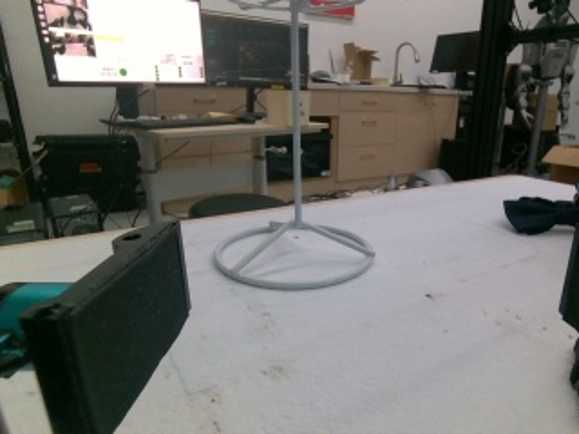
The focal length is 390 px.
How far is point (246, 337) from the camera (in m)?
0.228
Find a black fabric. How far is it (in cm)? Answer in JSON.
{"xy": [536, 214], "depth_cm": 42.5}
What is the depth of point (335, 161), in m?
3.014
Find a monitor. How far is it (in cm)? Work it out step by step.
Pixel: (455, 49)
Edge pixels: (455, 33), (455, 71)
Span in pixels = 71 - 33 = 38 px
Actual span: about 30.7 cm
Distance = focal length * actual span / span in pixels = 390 * 30.7 / 38 = 315.1 cm
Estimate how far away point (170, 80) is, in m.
1.617
